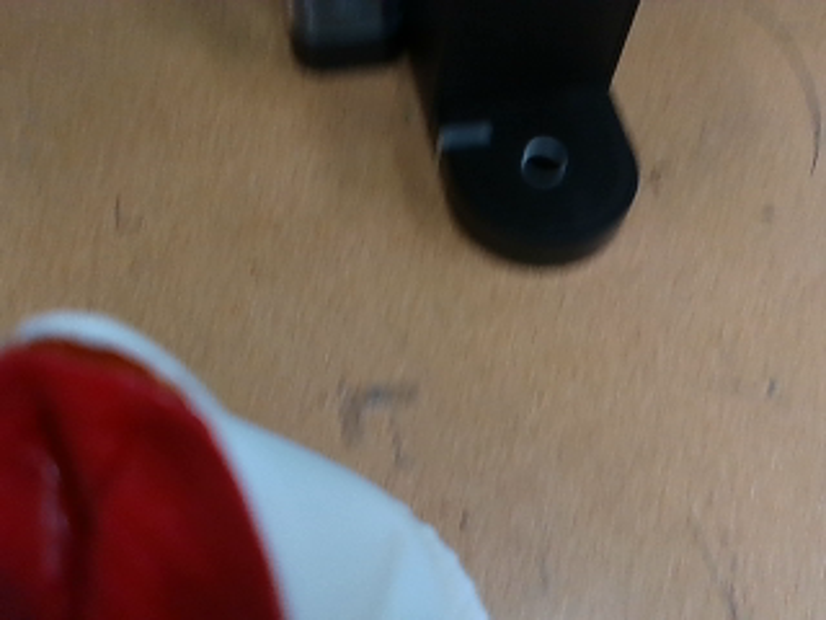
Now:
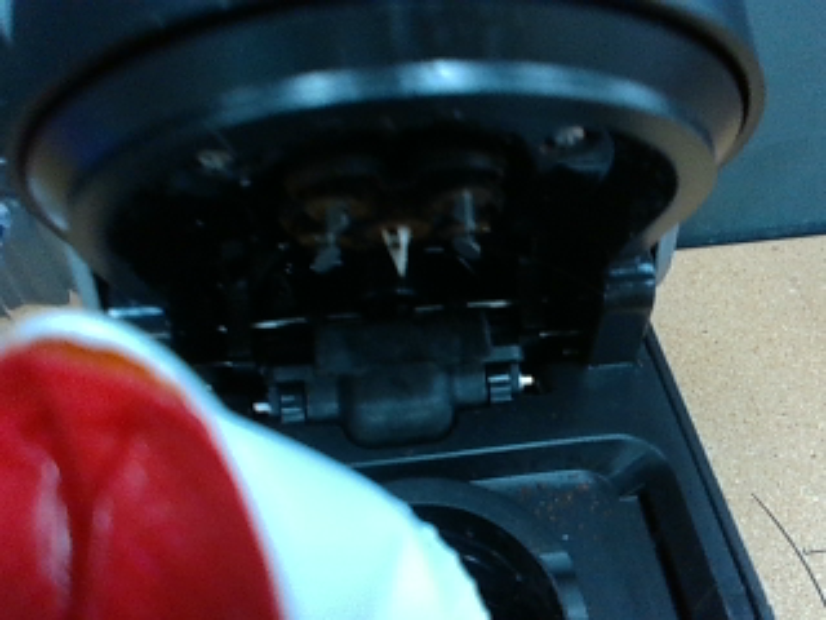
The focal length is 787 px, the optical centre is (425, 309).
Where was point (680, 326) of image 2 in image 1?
out of view
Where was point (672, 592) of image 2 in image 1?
out of view
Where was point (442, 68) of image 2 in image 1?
out of view
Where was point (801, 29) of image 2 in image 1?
out of view
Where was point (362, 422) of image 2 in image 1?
out of view
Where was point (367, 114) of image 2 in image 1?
out of view
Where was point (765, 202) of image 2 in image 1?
out of view
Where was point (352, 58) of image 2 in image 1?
out of view
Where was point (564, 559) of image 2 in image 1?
out of view
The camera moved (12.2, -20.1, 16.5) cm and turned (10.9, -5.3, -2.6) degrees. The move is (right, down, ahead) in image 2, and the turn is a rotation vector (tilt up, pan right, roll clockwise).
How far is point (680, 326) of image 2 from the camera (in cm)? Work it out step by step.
Same point in image 1: out of view, so can't triangulate
Depth ≈ 52.6 cm
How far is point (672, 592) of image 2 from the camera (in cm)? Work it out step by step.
Same point in image 1: out of view, so can't triangulate
Depth ≈ 14.7 cm
